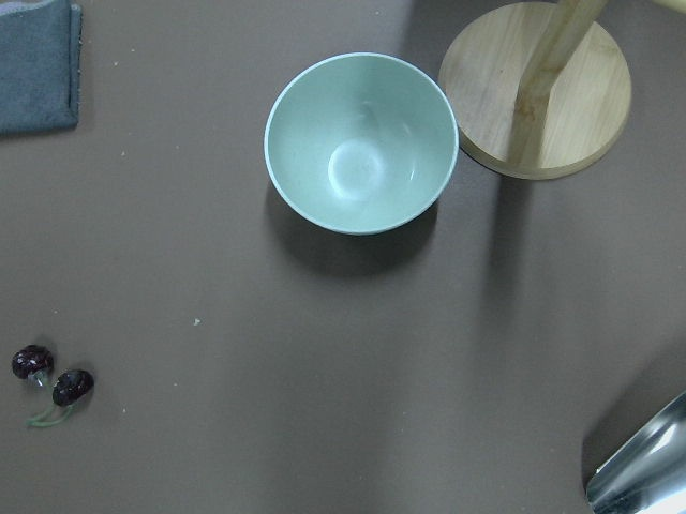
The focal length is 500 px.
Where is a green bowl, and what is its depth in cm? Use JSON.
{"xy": [360, 134], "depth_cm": 38.9}
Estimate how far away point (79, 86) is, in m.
0.428
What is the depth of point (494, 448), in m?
0.348
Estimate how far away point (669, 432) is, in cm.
32.3
